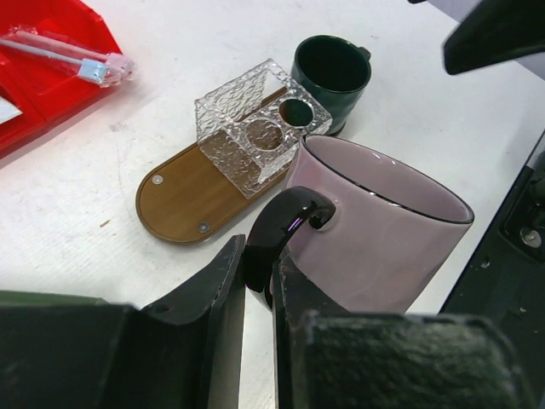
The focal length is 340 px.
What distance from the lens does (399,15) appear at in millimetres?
618

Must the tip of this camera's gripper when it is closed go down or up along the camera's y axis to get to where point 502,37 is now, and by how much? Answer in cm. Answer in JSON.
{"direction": "up", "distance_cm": 7.5}

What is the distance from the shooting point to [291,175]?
159mm

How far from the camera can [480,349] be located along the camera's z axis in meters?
0.03

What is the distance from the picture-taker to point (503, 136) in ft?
1.75

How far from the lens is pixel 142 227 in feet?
1.22

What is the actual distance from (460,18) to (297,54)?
1.621 feet

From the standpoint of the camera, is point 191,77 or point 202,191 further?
point 191,77

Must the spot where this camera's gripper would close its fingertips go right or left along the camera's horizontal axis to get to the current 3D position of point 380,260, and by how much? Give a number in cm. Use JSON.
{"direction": "right", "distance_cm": 4.9}

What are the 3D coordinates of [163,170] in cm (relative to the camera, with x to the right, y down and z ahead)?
(-12.0, -4.2, 37.7)

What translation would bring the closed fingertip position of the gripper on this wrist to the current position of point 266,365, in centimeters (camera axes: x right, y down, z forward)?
(0.1, 14.1, 18.8)

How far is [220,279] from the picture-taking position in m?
0.10

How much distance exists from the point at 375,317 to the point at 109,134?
0.45 meters

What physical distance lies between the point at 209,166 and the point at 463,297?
344mm

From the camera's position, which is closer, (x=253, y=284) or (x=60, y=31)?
(x=253, y=284)

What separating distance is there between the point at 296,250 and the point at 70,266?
0.30 meters

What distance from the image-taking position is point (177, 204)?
14.31 inches

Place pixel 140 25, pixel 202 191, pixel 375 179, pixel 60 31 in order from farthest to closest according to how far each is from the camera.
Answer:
1. pixel 140 25
2. pixel 60 31
3. pixel 202 191
4. pixel 375 179

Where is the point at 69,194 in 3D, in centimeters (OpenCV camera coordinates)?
(-22.7, -1.5, 37.4)

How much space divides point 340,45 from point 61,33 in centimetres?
37.6

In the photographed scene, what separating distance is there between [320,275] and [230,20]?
1.712 feet

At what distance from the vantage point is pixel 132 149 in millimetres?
411

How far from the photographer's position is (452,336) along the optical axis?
3.1 cm

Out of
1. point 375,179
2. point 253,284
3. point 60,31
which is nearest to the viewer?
point 253,284

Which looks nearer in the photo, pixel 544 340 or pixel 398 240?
pixel 398 240

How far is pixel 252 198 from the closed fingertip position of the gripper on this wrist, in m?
0.24

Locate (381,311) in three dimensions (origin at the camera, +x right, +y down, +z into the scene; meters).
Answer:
(0.051, 0.047, 0.154)
